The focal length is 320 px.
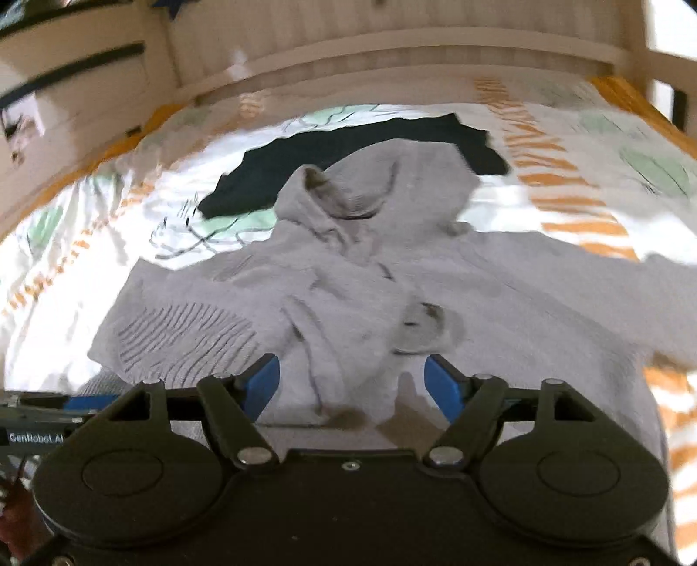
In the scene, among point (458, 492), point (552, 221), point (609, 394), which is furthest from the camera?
point (552, 221)

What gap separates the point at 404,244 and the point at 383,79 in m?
0.907

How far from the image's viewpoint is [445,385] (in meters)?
0.102

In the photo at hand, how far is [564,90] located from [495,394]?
1.023 metres

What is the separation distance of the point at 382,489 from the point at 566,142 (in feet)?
1.894

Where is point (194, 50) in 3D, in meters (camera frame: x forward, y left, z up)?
(0.996, 0.677, 1.013)

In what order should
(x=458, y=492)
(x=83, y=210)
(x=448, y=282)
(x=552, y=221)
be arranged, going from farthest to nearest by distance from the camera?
(x=83, y=210)
(x=552, y=221)
(x=448, y=282)
(x=458, y=492)

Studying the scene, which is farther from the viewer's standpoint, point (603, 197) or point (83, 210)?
point (83, 210)

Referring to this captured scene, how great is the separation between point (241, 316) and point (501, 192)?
0.998 ft

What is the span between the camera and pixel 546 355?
0.164 meters

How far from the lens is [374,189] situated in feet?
1.096

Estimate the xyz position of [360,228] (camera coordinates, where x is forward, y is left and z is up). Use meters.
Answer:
(0.292, -0.008, 0.052)

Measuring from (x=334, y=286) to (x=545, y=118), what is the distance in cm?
64.0

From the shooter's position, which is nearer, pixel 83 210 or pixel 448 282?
pixel 448 282

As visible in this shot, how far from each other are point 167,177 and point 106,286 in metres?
0.412

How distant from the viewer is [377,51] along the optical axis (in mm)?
904

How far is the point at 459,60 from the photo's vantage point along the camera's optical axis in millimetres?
851

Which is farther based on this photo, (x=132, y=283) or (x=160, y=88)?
(x=160, y=88)

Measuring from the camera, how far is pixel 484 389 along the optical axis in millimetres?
83

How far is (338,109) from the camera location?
2.518ft

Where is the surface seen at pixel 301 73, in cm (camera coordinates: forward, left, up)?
(101.4, 19.0, 79.1)

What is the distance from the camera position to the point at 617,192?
290 millimetres

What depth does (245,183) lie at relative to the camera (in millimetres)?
479
